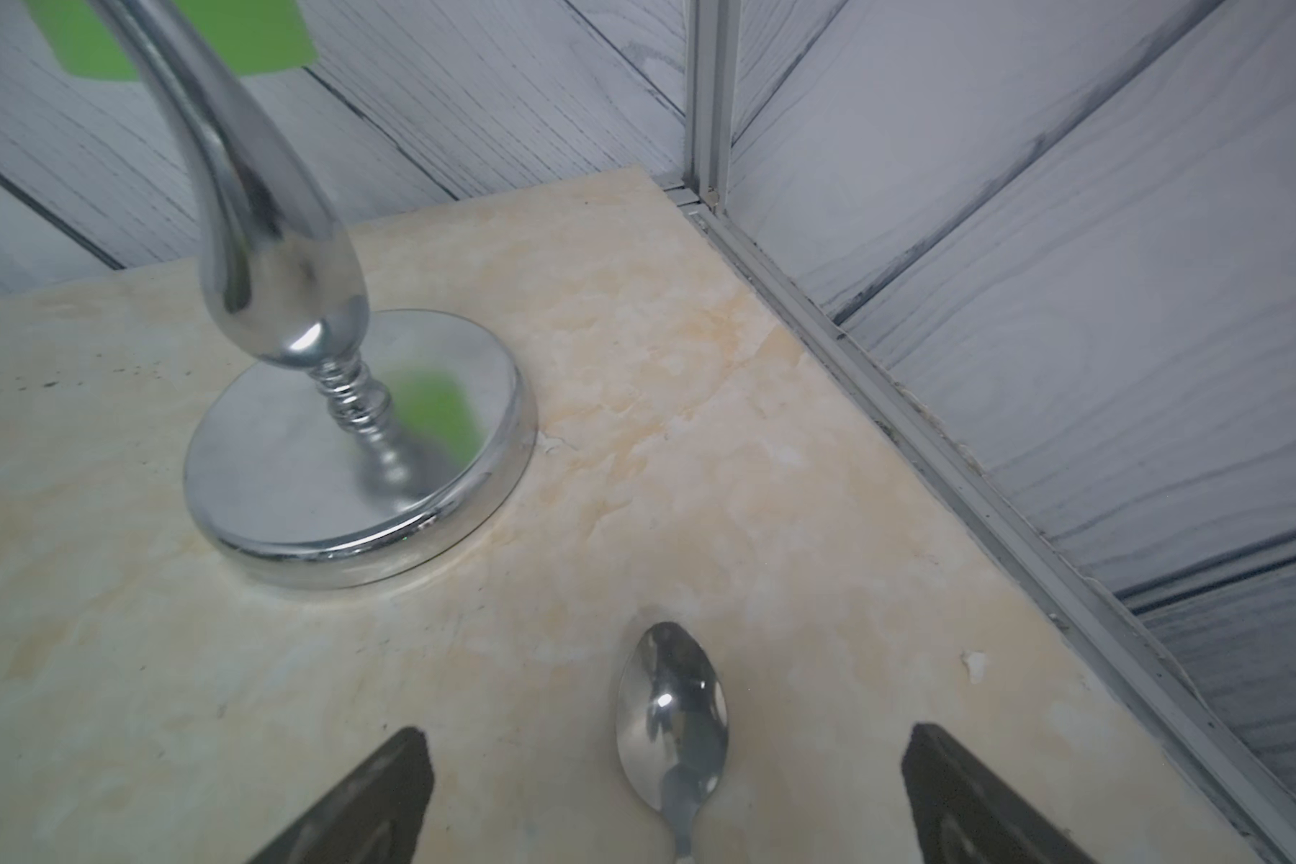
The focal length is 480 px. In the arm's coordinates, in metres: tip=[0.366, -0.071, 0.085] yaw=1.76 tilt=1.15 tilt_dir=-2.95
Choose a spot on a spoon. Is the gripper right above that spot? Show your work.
Spoon: at (672, 718)
Going straight down, the gripper lands at: (673, 781)
Error right in the image: about 0.000 m
Error up in the image: about 0.014 m
Image right, in the arm's axes = (cos(yaw), sin(yaw)) = (cos(1.76), sin(1.76)) = (-0.188, 0.982)
Image up, in the arm's axes = (-sin(yaw), cos(yaw)) = (-0.982, -0.188)
Move = error right * image right + error up * image up = 0.000 * (-0.188, 0.982) + 0.014 * (-0.982, -0.188) = (-0.014, -0.003) m
Goal = tip + move = (0.366, -0.071) + (-0.014, -0.003) = (0.352, -0.074) m
Distance to move = sqrt((-0.014)^2 + (-0.003)^2) = 0.014 m
Lined up (within 0.02 m)? 0.014 < 0.02, so yes
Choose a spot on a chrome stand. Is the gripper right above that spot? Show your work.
Chrome stand: at (345, 479)
Going straight down, the gripper lands at: (673, 781)
Error right in the image: about -0.132 m
Error up in the image: about 0.093 m
Image right, in the arm's axes = (cos(yaw), sin(yaw)) = (cos(1.76), sin(1.76)) = (-0.188, 0.982)
Image up, in the arm's axes = (-sin(yaw), cos(yaw)) = (-0.982, -0.188)
Move = error right * image right + error up * image up = -0.132 * (-0.188, 0.982) + 0.093 * (-0.982, -0.188) = (-0.067, -0.147) m
Goal = tip + move = (0.366, -0.071) + (-0.067, -0.147) = (0.299, -0.218) m
Distance to move = sqrt((-0.067)^2 + (-0.147)^2) = 0.162 m
Lined up (within 0.02 m)? 0.162 >= 0.02, so no
